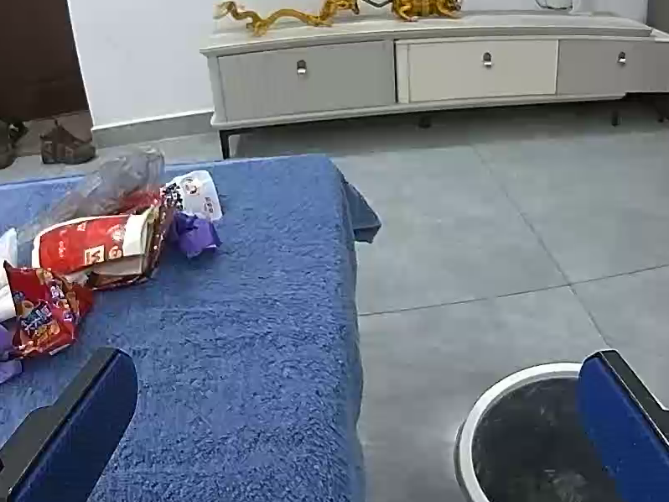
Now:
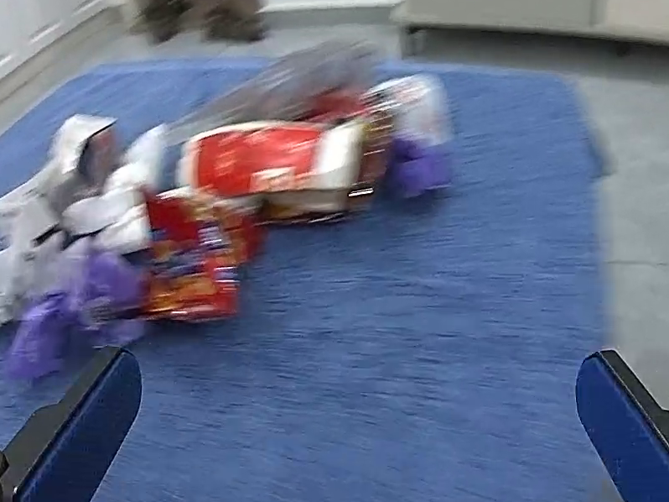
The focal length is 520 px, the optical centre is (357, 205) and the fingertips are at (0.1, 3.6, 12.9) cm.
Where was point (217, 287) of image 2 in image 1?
[63, 326]
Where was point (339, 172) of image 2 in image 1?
[139, 244]
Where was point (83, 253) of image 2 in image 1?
out of view
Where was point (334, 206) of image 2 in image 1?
[139, 270]
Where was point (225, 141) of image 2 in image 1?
[59, 234]
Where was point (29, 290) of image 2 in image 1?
out of view
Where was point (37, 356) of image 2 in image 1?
out of view
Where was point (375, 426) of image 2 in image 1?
[178, 401]
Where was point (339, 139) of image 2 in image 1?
[137, 222]
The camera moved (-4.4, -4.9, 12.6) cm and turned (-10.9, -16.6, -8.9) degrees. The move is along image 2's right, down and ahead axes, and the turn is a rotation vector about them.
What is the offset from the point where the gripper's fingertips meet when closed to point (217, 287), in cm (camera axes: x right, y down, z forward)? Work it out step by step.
In image 1: (63, 326)
Lens distortion: too large to triangulate
Depth by eye ~ 26.1 cm
Right of the camera ~ -7.3 cm
Down from the camera ~ 4.3 cm
From the fingertips = (right, down, depth) - fingertips = (-7.3, 4.3, 26.1) - (0.1, 3.6, 12.9) = (-7.4, 0.7, 13.2) cm
Would the fingertips close on that exact spot? no
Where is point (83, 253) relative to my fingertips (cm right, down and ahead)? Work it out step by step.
In image 1: out of view, so can't triangulate
Depth by eye ~ 25.7 cm
Right of the camera ~ -15.1 cm
Down from the camera ~ 2.6 cm
From the fingertips = (right, down, depth) - fingertips = (-15.1, 2.6, 25.7) - (0.1, 3.6, 12.9) = (-15.2, -1.0, 12.8) cm
Would the fingertips close on that exact spot? no
